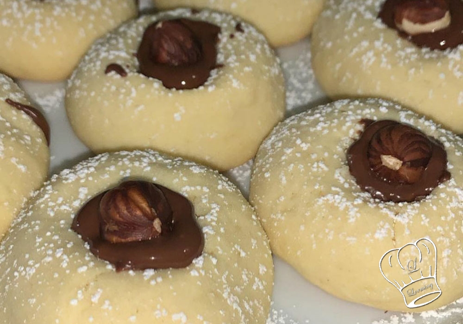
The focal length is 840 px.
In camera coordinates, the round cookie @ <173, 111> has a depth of 18.9 cm.
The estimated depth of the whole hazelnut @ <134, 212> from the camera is 15.8 cm.
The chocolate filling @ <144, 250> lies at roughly 15.8 cm from the camera.
